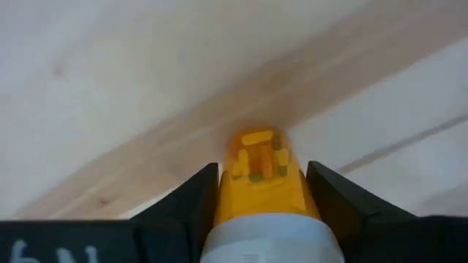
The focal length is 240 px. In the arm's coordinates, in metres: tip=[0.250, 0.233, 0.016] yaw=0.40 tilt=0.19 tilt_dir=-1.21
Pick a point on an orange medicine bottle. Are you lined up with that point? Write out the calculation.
Orange medicine bottle: at (257, 164)
Spot straight below the gripper: (255, 139)
Gap right in the image ≈ -0.002 m
Gap up in the image ≈ 0.014 m, after correcting for the viewing angle (in raw pixels, the point is below the landing spot)
Image right, in the arm's axes = (cos(yaw), sin(yaw)) = (cos(0.40), sin(0.40)) = (0.921, 0.389)
Image up, in the arm's axes = (-sin(yaw), cos(yaw)) = (-0.389, 0.921)
Move = gap right × image right + gap up × image up = -0.002 × (0.921, 0.389) + 0.014 × (-0.389, 0.921) = (-0.007, 0.012) m
New position = tip + move = (0.250, 0.233) + (-0.007, 0.012) = (0.243, 0.245) m
Length of the move = √((-0.007)² + 0.012²) = 0.014 m
Lined up (within 0.02 m)? 0.014 < 0.02, so yes
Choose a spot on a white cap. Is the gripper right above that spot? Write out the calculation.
White cap: at (272, 239)
Spot straight below the gripper: (255, 139)
Gap right in the image ≈ -0.002 m
Gap up in the image ≈ 0.017 m, after correcting for the viewing angle (in raw pixels, the point is below the landing spot)
Image right, in the arm's axes = (cos(yaw), sin(yaw)) = (cos(0.40), sin(0.40)) = (0.921, 0.389)
Image up, in the arm's axes = (-sin(yaw), cos(yaw)) = (-0.389, 0.921)
Move = gap right × image right + gap up × image up = -0.002 × (0.921, 0.389) + 0.017 × (-0.389, 0.921) = (-0.008, 0.015) m
New position = tip + move = (0.250, 0.233) + (-0.008, 0.015) = (0.242, 0.248) m
Length of the move = √((-0.008)² + 0.015²) = 0.017 m
Lined up (within 0.02 m)? 0.017 < 0.02, so yes
